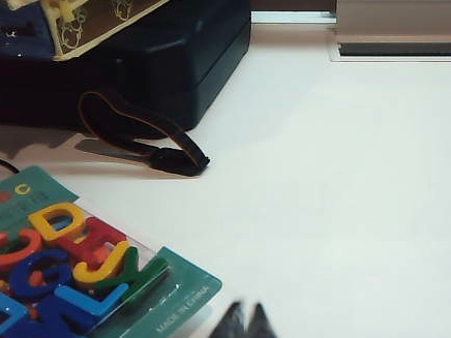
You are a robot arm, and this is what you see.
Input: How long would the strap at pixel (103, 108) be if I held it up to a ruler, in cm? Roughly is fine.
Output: Roughly 12 centimetres
